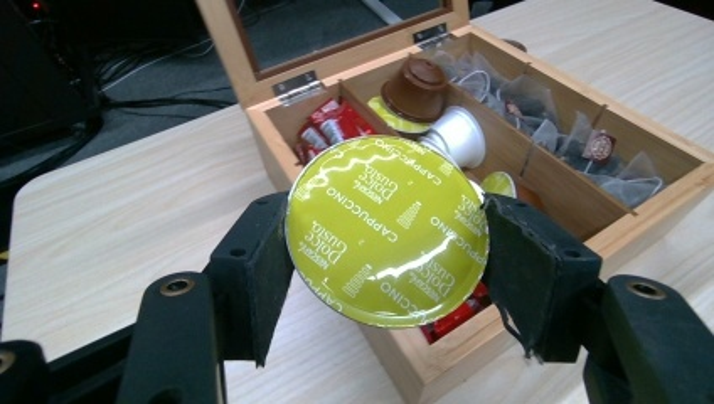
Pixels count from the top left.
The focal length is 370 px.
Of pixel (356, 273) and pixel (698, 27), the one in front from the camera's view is pixel (356, 273).
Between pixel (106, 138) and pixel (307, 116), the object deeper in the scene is pixel (106, 138).
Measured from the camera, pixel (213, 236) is 30.1 cm away.
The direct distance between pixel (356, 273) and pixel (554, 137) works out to 24.3 cm.
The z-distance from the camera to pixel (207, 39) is 187.5 cm.
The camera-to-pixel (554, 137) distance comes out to 26.4 cm.
